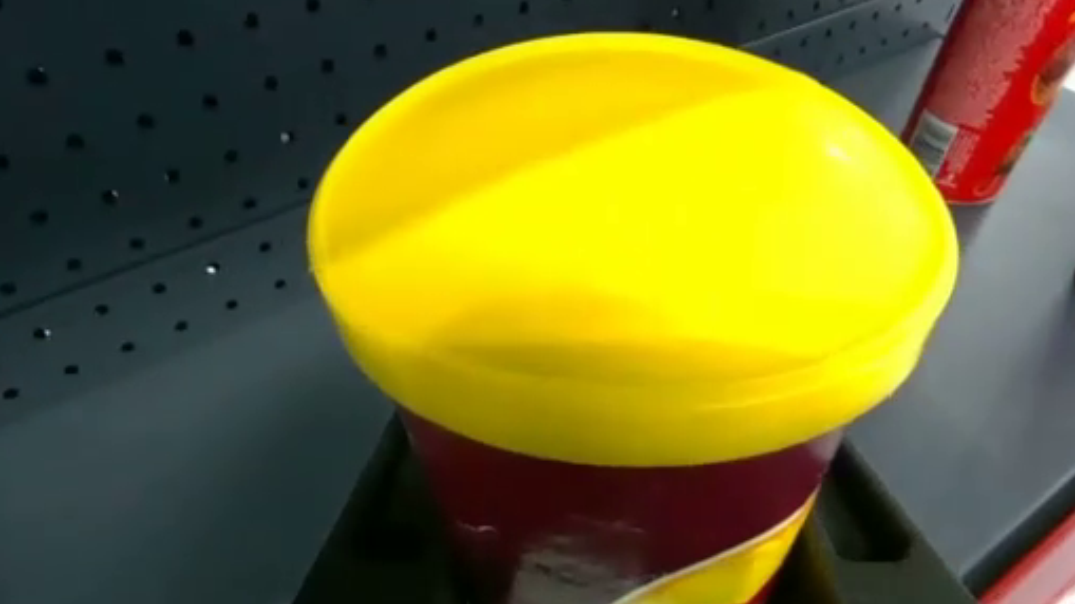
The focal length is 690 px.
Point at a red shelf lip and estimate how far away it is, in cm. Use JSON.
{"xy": [1054, 564], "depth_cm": 28.1}
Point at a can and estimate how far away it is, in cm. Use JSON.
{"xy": [1023, 30], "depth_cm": 33.2}
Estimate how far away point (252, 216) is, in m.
0.313
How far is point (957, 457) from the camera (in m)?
0.295
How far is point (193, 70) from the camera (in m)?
0.261
